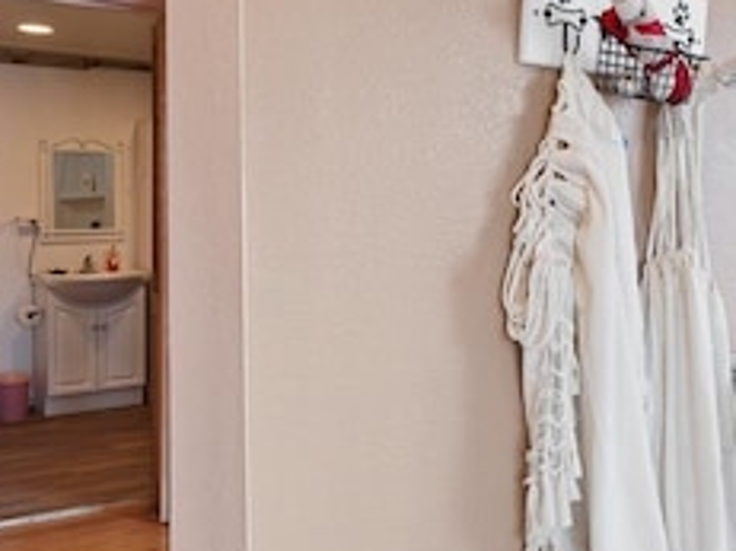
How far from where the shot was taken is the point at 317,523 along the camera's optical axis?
1297mm

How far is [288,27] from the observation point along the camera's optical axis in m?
1.25

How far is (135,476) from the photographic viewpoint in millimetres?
4701

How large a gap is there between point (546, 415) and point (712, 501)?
13.0 inches

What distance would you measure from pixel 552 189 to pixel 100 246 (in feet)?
17.0

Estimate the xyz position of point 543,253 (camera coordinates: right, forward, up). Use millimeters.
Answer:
(265, 1401, 33)

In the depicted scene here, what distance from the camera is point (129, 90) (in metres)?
6.09

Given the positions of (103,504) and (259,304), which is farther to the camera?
(103,504)

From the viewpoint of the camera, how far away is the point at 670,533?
1.48 meters

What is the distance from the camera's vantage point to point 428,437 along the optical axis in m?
1.39

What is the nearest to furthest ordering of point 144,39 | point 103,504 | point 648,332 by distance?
point 648,332
point 103,504
point 144,39

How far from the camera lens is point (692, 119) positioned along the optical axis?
1548 mm

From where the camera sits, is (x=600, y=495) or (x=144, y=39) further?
(x=144, y=39)

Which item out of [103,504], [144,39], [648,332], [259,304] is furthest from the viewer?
[144,39]

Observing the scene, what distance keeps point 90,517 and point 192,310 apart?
3.09 meters

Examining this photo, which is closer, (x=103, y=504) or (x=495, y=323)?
(x=495, y=323)

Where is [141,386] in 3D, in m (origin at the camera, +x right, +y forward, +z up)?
(-1.29, 6.31, -0.66)

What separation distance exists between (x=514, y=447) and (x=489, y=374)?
0.13 meters

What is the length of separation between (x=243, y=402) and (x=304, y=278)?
0.17 metres

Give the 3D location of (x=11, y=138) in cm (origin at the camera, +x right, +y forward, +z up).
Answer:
(-193, 594, 79)

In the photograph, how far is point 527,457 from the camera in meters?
1.46

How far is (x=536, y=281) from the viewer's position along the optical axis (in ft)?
4.59

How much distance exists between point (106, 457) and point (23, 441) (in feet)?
2.00
